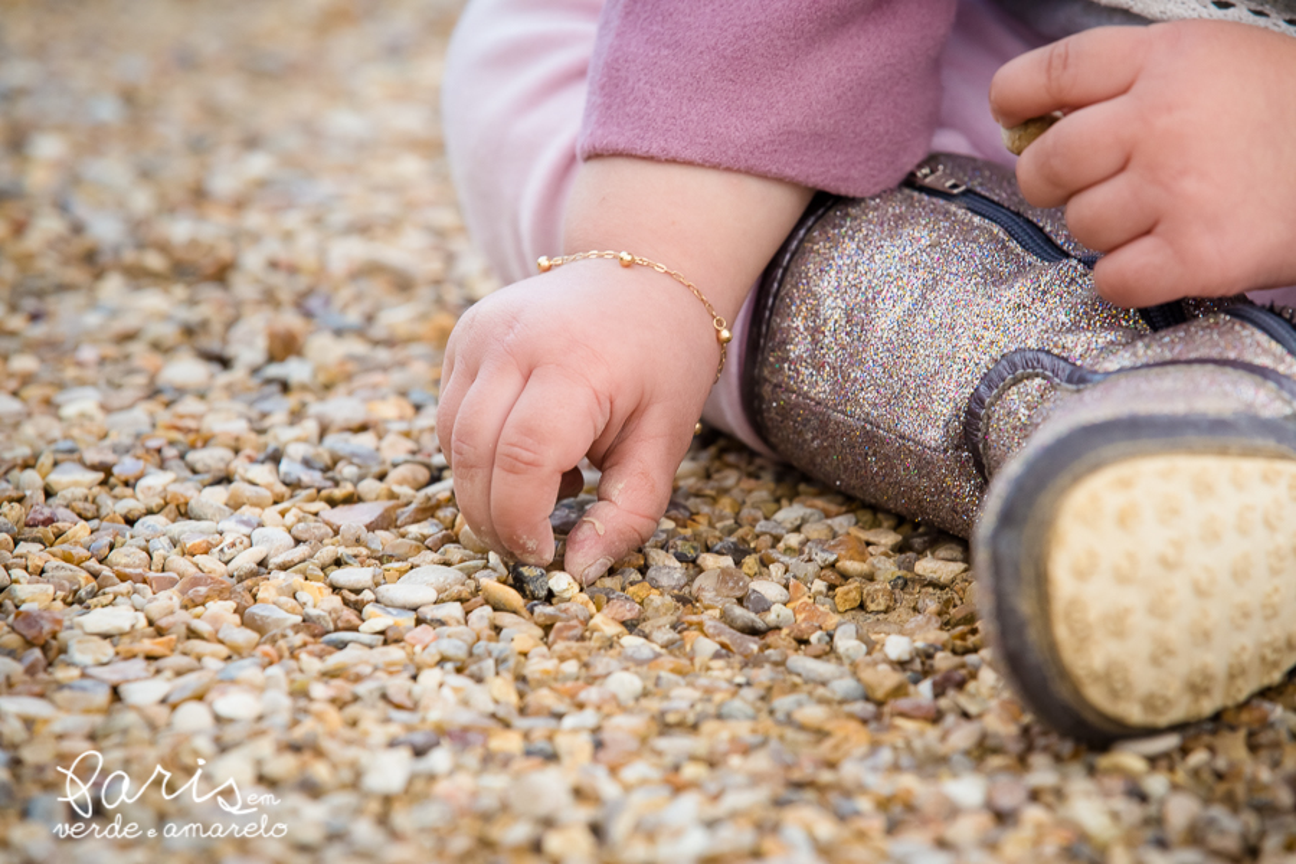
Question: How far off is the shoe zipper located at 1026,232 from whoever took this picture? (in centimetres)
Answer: 40.0 centimetres

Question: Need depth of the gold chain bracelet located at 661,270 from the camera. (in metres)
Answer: 0.401 metres

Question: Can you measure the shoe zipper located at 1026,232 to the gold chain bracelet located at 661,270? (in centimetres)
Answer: 8.1 centimetres

